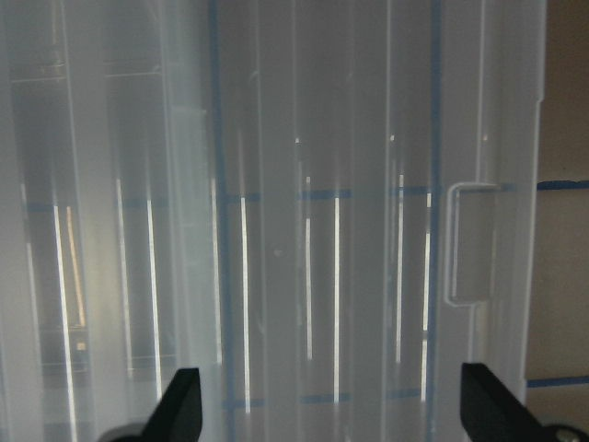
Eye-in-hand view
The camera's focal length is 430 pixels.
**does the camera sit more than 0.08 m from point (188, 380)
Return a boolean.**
true

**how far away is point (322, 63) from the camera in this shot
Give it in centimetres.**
about 45.5 cm

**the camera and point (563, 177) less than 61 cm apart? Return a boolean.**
true

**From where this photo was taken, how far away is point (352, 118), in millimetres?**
about 464 mm

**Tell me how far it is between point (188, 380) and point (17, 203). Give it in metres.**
about 0.416 m

